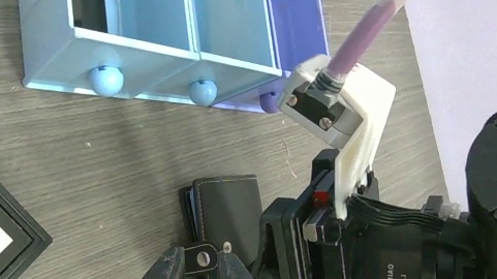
Please find the distance between the holder located at (228, 208) and the gripper's fingertips. Reply in plain English.
=> The straight-line distance between the gripper tips and the holder located at (228, 208) is 18.5 cm.
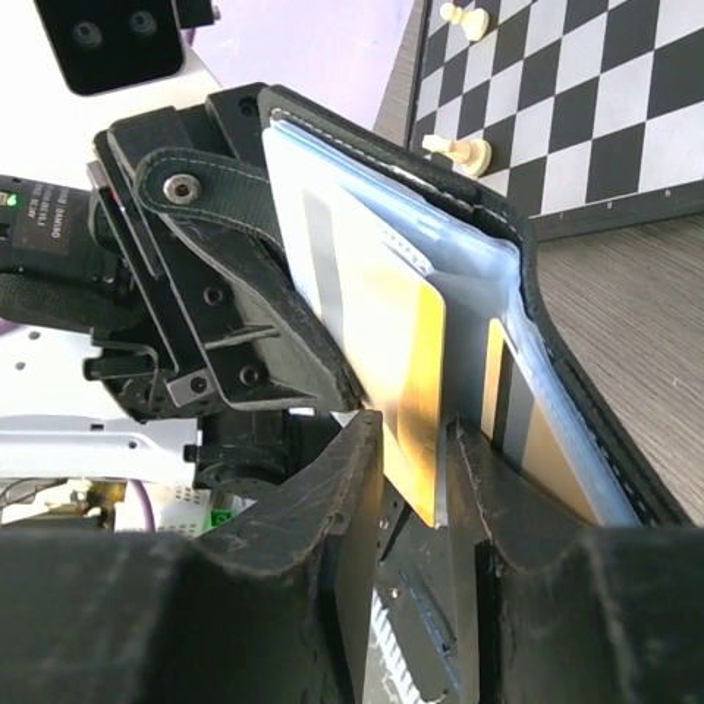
Please find the distance between the grey card located at (307, 250) and the gripper's fingertips. Reply in plain English.
=> The straight-line distance between the gripper tips and the grey card located at (307, 250) is 4.9 cm.
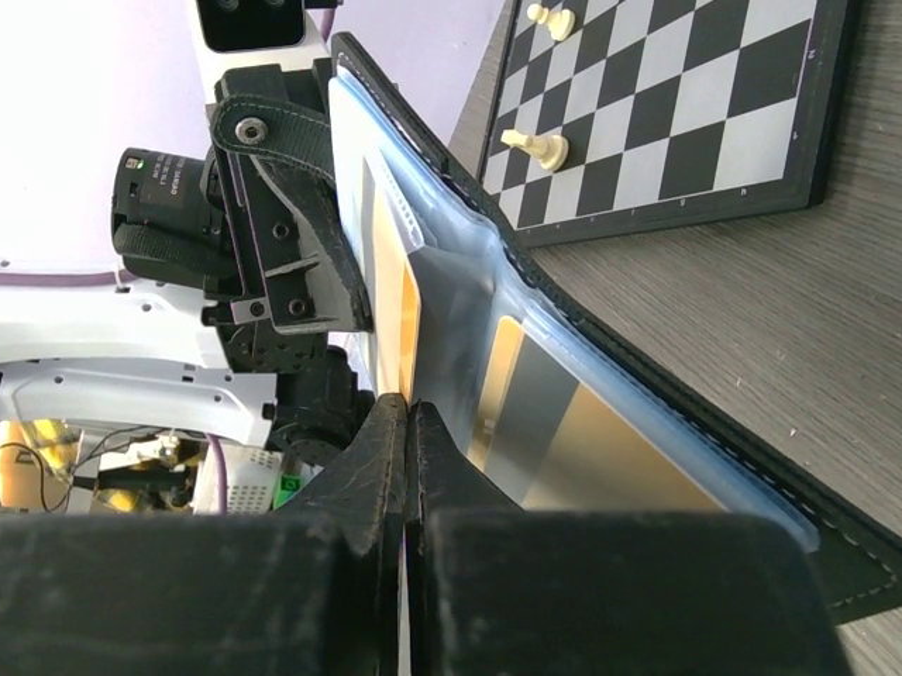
Please find the distance between the gold card located at (392, 303) and the gripper's fingertips. Reply in plain English.
=> The straight-line distance between the gripper tips and the gold card located at (392, 303) is 2.6 cm.
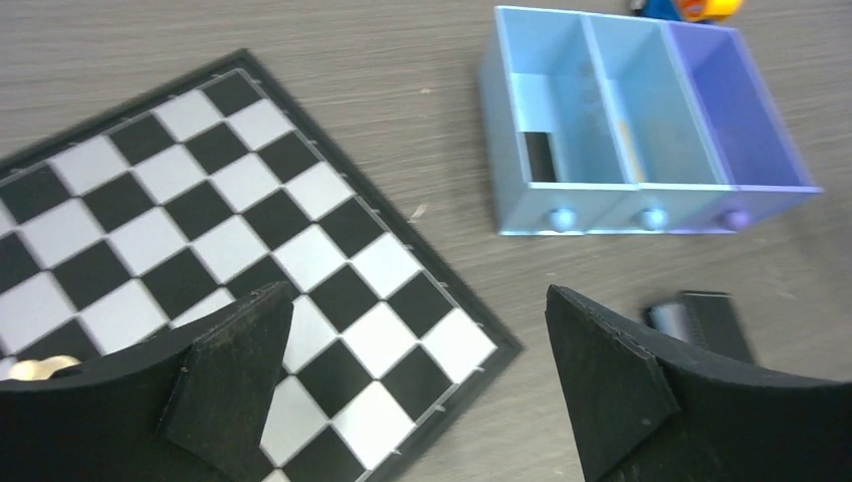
Please find the distance between the chessboard located at (151, 231) and the gripper's fingertips. Reply in plain English.
=> The straight-line distance between the gripper tips and the chessboard located at (151, 231) is 21.6 cm.
